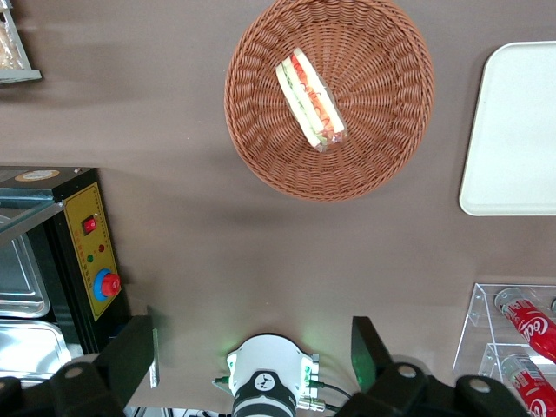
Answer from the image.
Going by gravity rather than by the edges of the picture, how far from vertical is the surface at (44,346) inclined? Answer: 89°
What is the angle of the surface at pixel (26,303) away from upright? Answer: 69°
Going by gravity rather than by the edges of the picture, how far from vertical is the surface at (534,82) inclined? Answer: 89°
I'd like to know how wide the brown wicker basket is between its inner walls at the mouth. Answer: 275mm
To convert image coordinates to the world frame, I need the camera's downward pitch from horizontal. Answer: 67°
